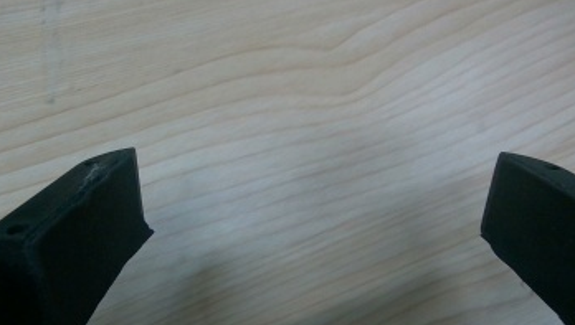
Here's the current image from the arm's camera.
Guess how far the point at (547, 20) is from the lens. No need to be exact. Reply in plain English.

6 in from the camera.

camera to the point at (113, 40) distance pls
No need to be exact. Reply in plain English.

6 in, roughly.

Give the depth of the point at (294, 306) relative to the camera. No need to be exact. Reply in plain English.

4 in, roughly.

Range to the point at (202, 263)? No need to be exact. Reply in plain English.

Depth: 4 in.

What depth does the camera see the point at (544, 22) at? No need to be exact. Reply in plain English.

6 in, roughly.

